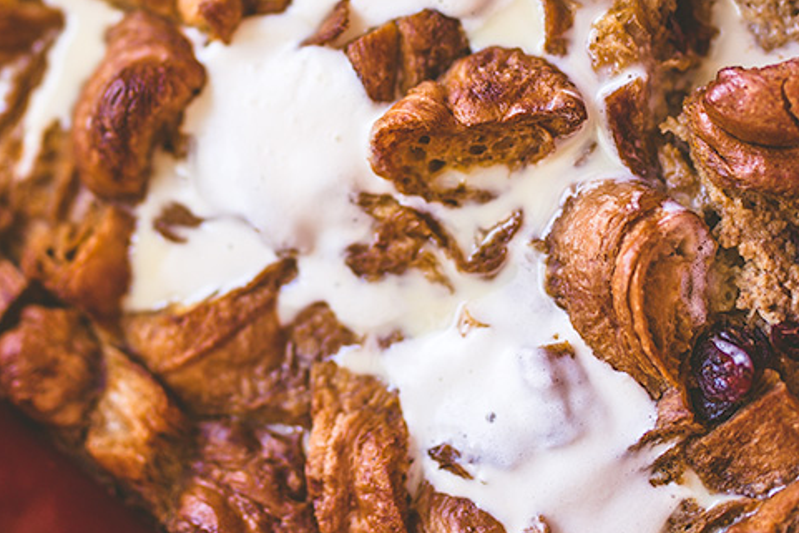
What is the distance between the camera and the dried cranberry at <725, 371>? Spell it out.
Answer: twelve inches
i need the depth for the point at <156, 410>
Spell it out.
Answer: thirteen inches
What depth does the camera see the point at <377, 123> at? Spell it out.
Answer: twelve inches
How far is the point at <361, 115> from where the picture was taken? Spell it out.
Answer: thirteen inches
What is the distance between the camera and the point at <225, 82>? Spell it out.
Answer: thirteen inches
